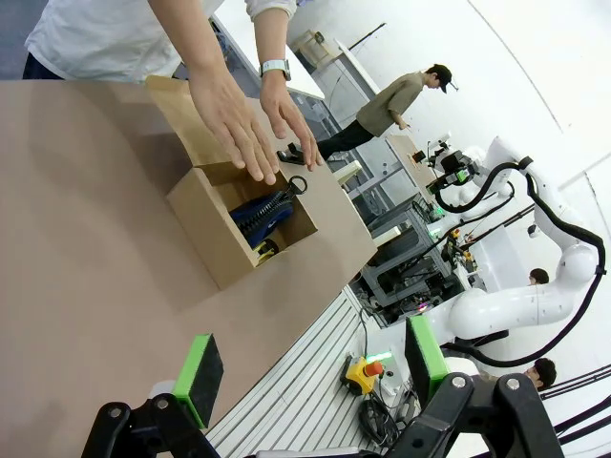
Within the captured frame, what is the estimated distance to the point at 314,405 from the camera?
74.8 cm

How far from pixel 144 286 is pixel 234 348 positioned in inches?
6.53

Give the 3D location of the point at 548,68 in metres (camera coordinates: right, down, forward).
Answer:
(2.799, -1.915, 2.959)

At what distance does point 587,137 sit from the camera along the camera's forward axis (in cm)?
294.6

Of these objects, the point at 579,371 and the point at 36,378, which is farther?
the point at 579,371

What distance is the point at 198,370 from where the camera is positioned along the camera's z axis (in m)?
0.117

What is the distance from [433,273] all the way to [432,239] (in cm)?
32.3

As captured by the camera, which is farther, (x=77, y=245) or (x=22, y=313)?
(x=77, y=245)

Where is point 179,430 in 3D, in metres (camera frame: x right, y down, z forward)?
(-0.038, 0.059, 0.088)

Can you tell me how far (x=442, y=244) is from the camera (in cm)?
255.8

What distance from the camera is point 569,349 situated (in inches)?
113.32

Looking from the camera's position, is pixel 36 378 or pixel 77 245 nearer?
pixel 36 378

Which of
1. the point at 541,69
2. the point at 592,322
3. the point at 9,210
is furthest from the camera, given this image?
the point at 541,69

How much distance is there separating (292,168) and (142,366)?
686 millimetres

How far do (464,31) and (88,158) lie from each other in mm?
4268

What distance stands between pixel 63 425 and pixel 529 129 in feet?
14.357

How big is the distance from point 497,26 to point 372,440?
169.05 inches

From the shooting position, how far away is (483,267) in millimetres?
2507

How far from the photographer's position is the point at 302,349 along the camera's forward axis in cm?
81.6

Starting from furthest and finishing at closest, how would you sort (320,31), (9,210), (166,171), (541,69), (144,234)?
(320,31) > (541,69) > (166,171) > (144,234) > (9,210)

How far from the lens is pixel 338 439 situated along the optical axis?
29.31 inches

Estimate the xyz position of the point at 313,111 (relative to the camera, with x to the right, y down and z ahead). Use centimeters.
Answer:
(9.2, -145.0, 390.8)

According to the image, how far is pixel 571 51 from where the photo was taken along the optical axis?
2738 mm
